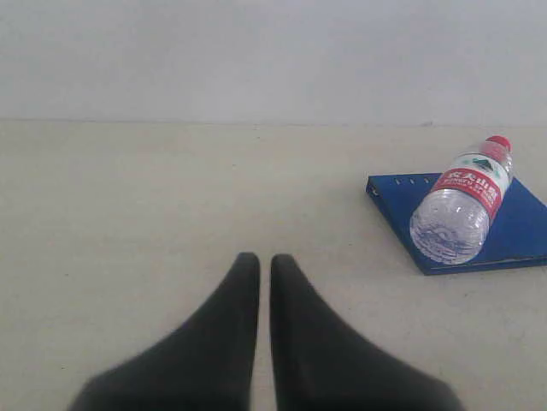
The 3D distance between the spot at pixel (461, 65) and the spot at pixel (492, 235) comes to 33.2cm.
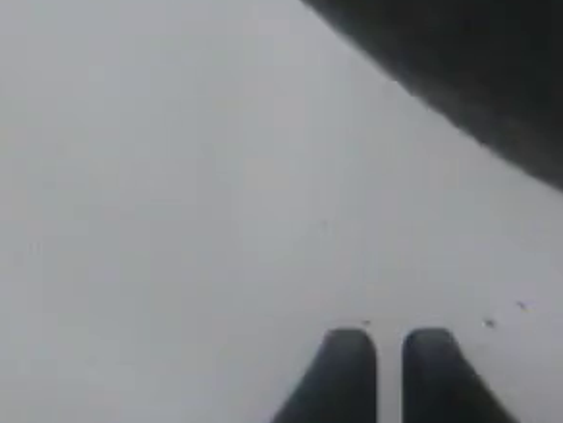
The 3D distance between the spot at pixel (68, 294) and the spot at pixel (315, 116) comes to 22.5cm.
